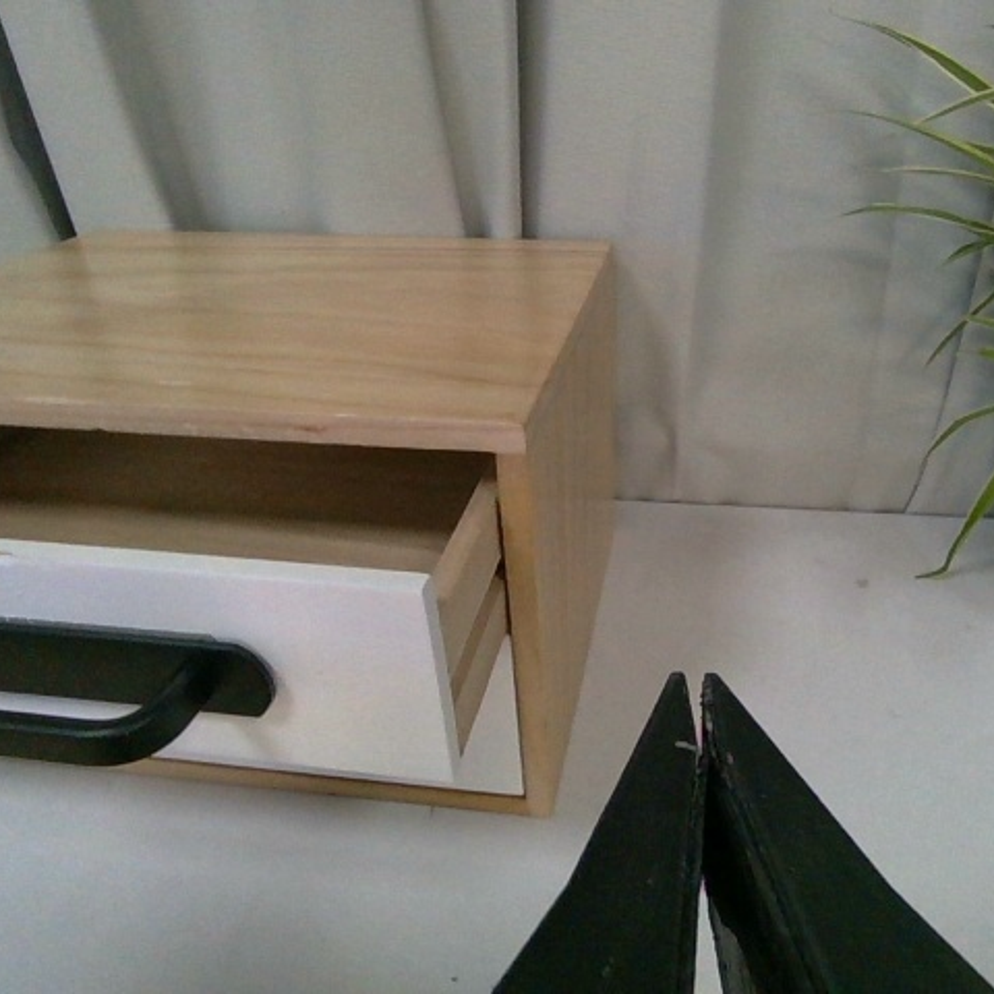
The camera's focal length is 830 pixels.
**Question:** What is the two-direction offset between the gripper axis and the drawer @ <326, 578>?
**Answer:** left 0.086 m, down 0.062 m

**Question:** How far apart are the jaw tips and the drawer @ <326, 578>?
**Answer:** ~0.153 m

